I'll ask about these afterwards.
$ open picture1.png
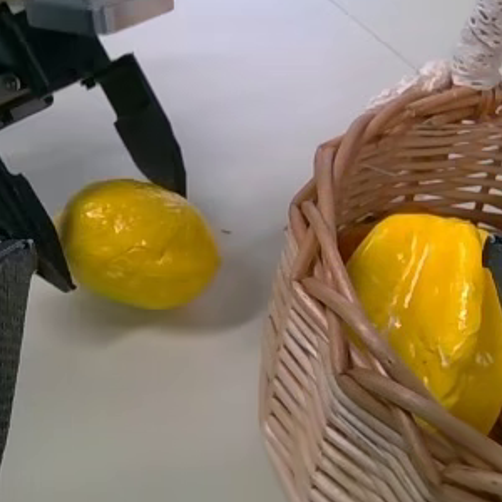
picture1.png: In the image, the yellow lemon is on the left.
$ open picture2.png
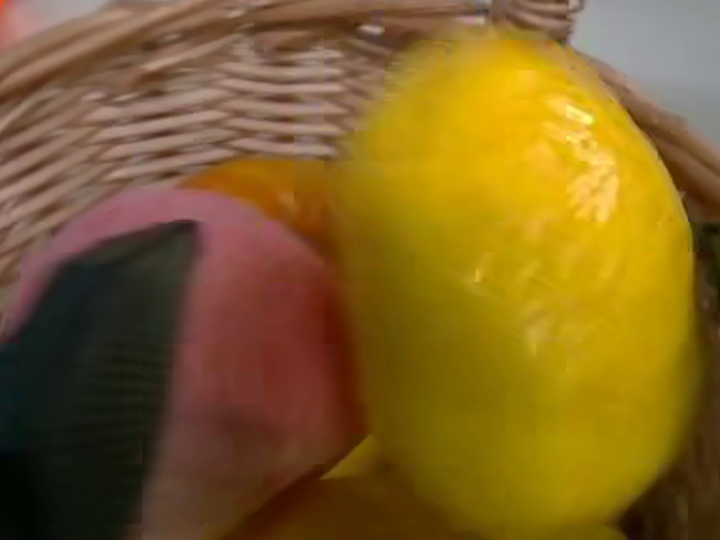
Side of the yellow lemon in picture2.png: right.
